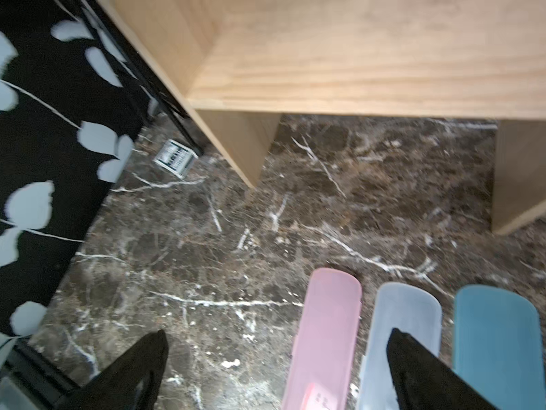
> In this picture, how far from the camera is the surface at (443, 376) (cm)? Answer in JSON.
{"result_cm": 6.7}
> Estimate the distance from the camera to the surface at (96, 331). I need it in cm. Answer in JSON.
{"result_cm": 44.6}
> Please determine how far apart the surface at (367, 17) and the surface at (96, 331) are. I need it in cm. Answer in JSON.
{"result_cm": 63.6}
> How far is the surface at (48, 78) from where the picture was taken (cm)? Answer in JSON.
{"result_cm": 49.2}
> Tell me the distance from the viewpoint to the surface at (136, 108). I need it in cm. Answer in JSON.
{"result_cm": 66.1}
> Need depth of the surface at (37, 202) from the camera. I need it in cm. Answer in JSON.
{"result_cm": 50.2}
